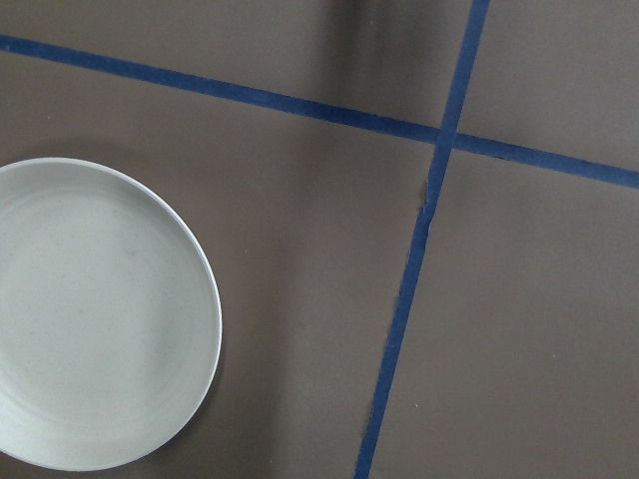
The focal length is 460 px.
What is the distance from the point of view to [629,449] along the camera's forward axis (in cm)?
31.5

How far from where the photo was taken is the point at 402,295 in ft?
1.016

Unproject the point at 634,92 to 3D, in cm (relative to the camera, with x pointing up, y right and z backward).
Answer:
(9.1, 19.7, -28.7)

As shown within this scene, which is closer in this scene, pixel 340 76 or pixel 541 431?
pixel 340 76

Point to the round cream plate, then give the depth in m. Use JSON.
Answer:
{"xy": [89, 315], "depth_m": 0.320}

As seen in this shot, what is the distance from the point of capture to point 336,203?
0.998ft

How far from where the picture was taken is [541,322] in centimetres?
30.7

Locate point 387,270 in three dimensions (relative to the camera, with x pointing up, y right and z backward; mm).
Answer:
(-22, 46, -308)

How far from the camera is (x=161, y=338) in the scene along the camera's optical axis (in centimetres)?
31.7

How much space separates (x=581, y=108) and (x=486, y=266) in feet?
0.380

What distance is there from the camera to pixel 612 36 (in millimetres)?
283

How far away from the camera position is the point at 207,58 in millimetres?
297

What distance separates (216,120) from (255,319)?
13.7cm

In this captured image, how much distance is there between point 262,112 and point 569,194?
0.674ft

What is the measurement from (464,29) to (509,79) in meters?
0.042

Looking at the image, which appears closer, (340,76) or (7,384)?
(340,76)

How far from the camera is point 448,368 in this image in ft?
1.031
